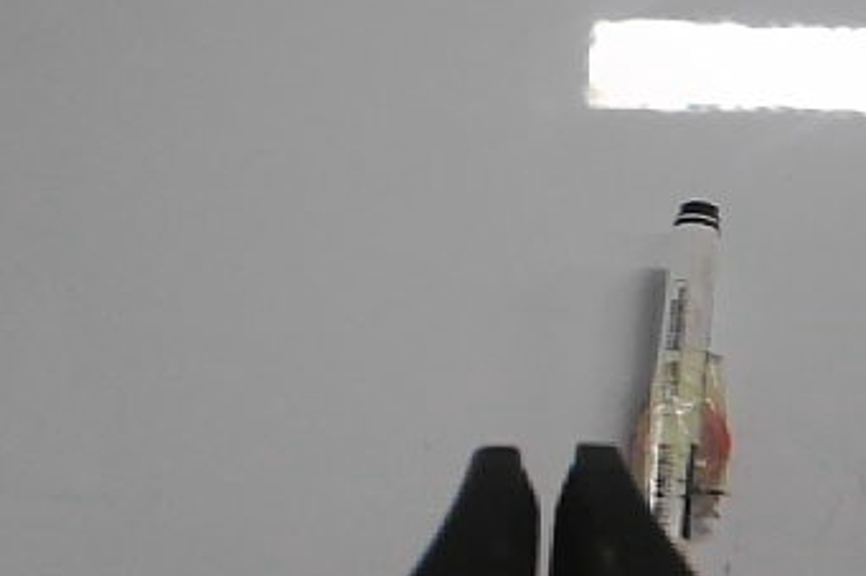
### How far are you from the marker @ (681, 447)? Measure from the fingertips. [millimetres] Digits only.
266

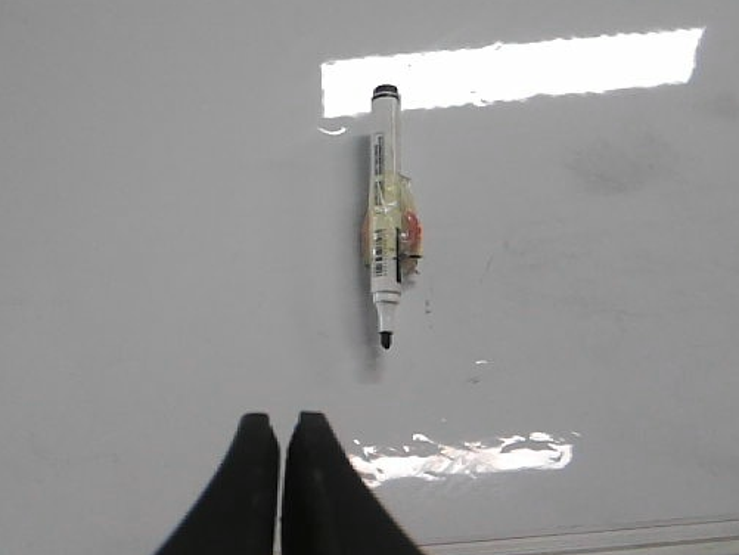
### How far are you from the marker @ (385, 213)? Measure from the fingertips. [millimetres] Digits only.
249

